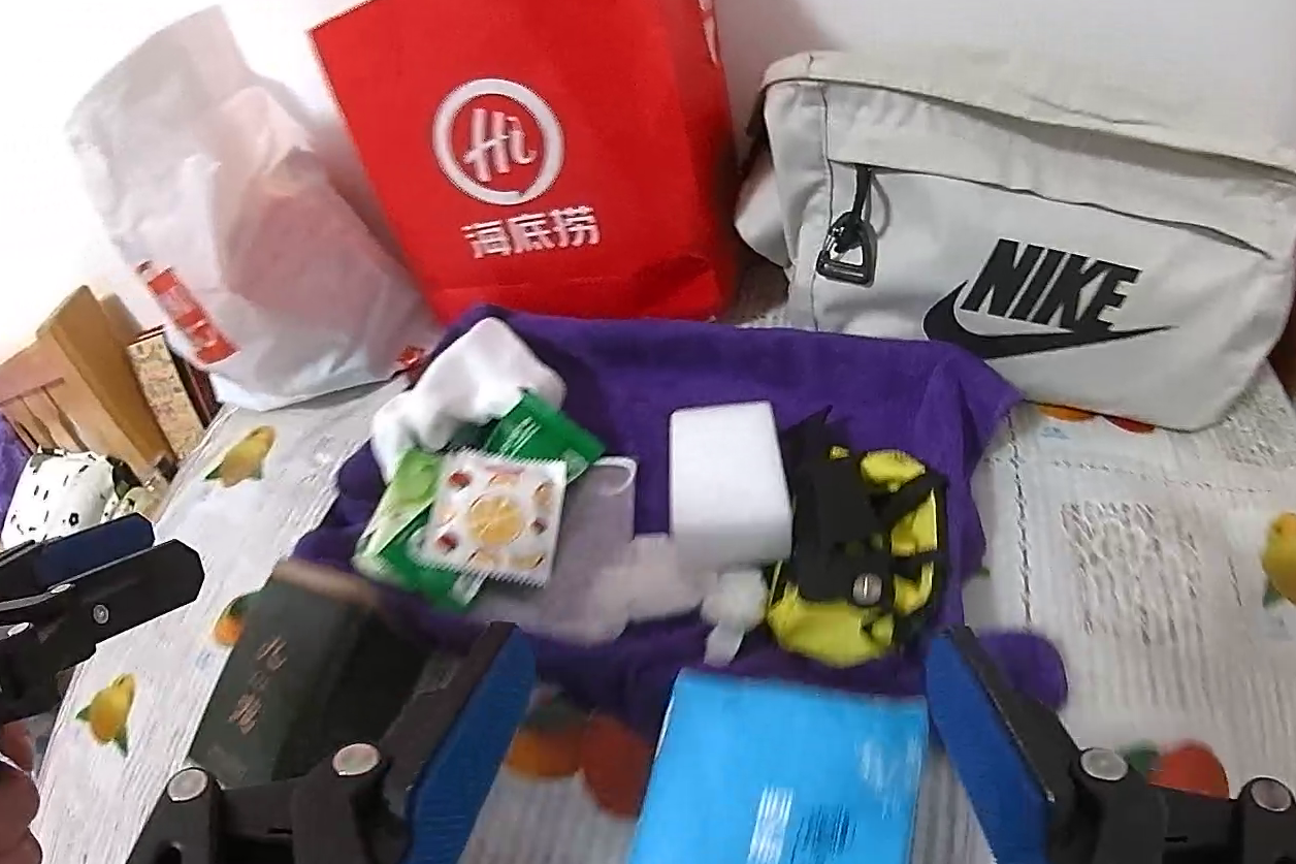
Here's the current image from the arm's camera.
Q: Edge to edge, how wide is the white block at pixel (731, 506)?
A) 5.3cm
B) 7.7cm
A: A
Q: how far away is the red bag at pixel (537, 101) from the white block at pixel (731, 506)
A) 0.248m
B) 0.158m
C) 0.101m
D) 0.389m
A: A
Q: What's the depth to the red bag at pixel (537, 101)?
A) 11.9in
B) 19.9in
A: A
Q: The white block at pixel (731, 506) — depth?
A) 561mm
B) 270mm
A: B
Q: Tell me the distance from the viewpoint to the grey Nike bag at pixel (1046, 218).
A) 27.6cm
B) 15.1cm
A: A
